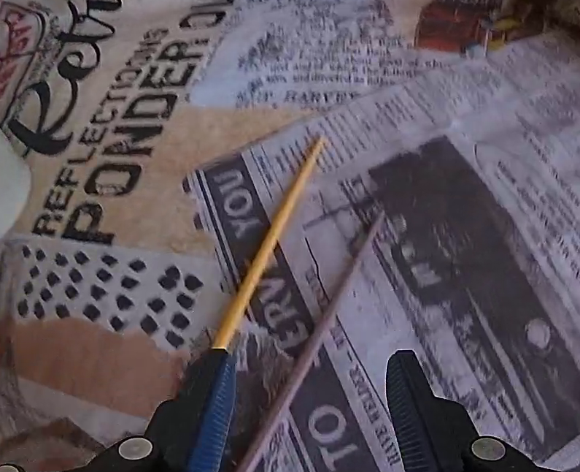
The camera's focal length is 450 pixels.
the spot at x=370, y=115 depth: 10.5 inches.
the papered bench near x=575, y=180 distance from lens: 8.7 inches.
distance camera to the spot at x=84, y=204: 10.4 inches.
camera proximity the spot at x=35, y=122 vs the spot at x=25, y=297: The spot at x=25, y=297.
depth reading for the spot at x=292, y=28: 12.9 inches.
